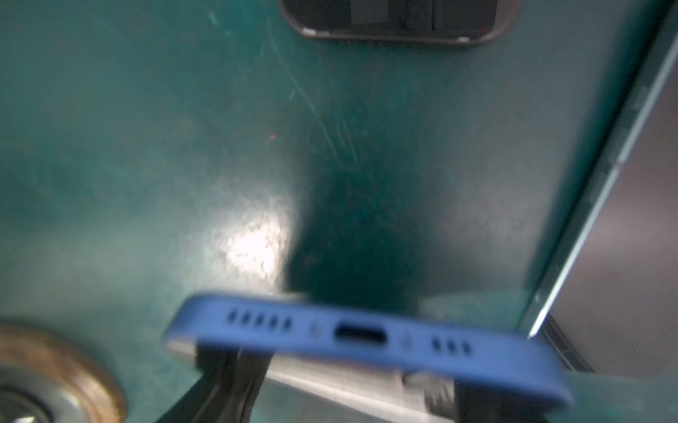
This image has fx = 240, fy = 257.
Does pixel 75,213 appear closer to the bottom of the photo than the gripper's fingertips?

no

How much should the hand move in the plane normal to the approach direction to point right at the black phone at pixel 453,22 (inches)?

right by 1.4 in, then up by 4.1 in

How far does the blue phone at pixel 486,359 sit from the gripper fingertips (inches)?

2.0 in

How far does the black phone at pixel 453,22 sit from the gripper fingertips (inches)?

4.5 in

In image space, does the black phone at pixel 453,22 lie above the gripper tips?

yes

